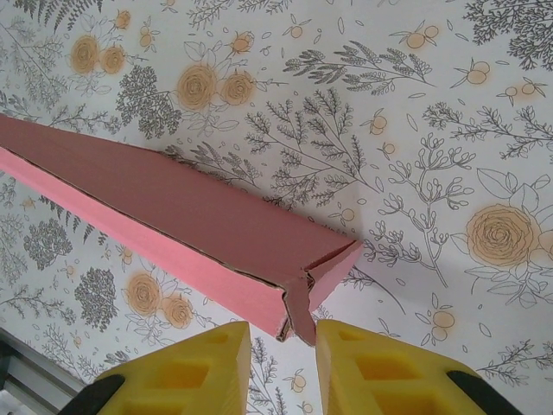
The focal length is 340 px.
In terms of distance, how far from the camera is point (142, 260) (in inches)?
12.34

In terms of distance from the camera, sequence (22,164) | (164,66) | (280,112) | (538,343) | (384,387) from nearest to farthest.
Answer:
(384,387) → (22,164) → (538,343) → (280,112) → (164,66)

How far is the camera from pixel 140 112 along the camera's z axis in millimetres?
318

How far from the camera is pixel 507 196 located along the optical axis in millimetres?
211

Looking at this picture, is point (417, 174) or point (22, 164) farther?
point (417, 174)

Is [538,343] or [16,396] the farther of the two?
[16,396]

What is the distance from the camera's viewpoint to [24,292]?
0.373 metres

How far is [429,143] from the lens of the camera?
0.228 meters

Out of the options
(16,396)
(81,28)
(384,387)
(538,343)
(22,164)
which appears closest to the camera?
(384,387)

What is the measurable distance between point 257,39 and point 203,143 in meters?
0.097

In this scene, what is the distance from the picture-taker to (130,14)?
325mm

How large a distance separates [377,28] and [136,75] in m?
0.222

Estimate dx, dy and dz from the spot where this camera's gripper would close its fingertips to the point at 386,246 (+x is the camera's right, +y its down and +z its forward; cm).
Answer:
(7.4, -0.8, 14.4)

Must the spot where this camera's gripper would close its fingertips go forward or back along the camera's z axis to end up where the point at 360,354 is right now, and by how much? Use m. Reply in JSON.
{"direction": "back", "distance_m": 0.022}

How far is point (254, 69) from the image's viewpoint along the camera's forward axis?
0.906 feet

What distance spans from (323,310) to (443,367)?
19.3cm

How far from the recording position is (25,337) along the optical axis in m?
0.371

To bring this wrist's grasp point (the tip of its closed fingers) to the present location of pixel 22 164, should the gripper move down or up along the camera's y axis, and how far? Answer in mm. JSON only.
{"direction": "up", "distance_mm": 54}

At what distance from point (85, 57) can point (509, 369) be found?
45.2 centimetres

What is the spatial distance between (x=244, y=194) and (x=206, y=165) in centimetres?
5.0

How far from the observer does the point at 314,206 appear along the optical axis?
0.256 metres

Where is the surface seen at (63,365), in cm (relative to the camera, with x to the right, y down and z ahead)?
(-22.6, 16.5, 34.9)

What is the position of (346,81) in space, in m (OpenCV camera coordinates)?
(0.050, -0.093, 0.249)

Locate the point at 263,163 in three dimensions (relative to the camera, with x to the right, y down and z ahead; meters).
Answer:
(-0.012, -0.035, 0.271)

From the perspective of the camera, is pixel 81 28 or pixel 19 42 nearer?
pixel 81 28

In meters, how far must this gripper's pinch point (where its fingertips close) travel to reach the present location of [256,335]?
0.191

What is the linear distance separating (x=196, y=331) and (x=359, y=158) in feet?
0.651
